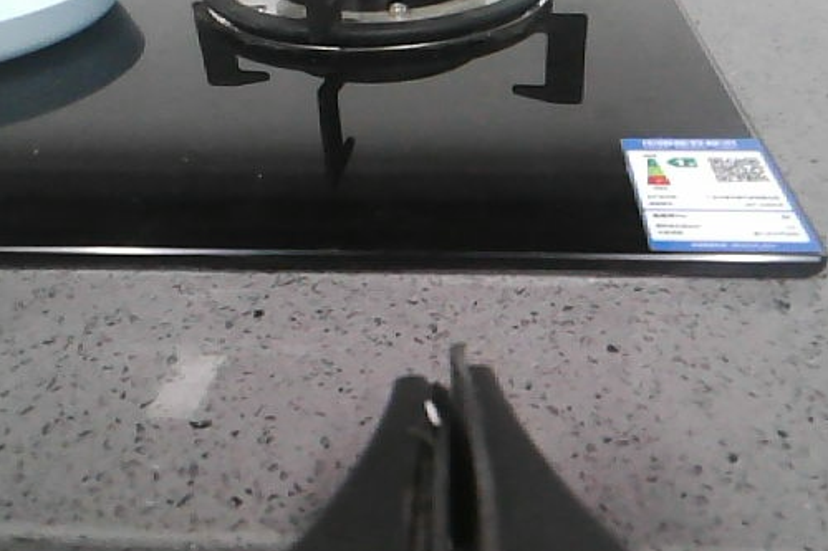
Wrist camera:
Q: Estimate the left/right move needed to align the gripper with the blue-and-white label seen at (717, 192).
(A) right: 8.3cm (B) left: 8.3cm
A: A
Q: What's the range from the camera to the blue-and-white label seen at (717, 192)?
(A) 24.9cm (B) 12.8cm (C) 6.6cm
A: A
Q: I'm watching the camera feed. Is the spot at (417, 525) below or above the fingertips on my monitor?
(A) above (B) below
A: B
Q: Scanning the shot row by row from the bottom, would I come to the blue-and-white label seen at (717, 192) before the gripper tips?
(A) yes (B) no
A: B
